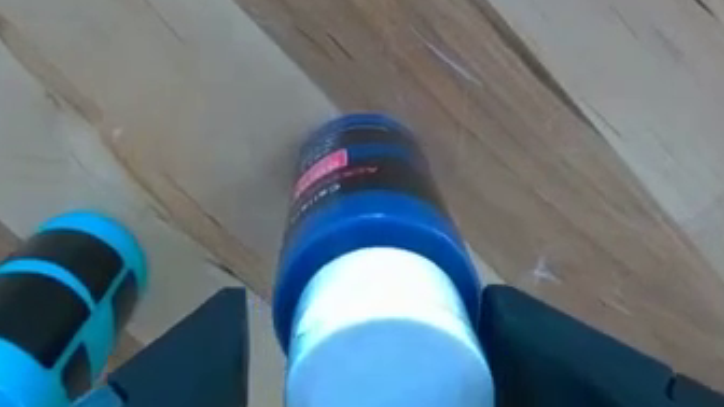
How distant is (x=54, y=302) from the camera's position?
0.140 meters

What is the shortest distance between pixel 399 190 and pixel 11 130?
0.114 metres

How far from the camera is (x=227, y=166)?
0.178m

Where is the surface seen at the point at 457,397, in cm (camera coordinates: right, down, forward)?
(1.1, 2.3, 8.3)

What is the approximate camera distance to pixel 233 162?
17.8 cm

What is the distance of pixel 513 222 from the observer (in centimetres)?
18.6

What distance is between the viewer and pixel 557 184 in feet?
0.600

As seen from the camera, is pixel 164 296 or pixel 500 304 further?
pixel 164 296

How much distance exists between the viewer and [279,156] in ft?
0.584

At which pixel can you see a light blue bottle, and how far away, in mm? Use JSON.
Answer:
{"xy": [7, 349], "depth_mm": 122}

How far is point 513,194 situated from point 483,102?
0.026 meters

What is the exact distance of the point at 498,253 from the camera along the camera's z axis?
189mm

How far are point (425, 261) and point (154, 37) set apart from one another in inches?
4.04

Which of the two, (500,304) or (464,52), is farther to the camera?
(464,52)

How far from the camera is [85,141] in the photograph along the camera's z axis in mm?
175

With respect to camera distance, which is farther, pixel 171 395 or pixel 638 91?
pixel 638 91

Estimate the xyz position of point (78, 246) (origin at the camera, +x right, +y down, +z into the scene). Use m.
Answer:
(-0.068, 0.010, 0.162)

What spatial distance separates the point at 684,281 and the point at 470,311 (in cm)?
11.6
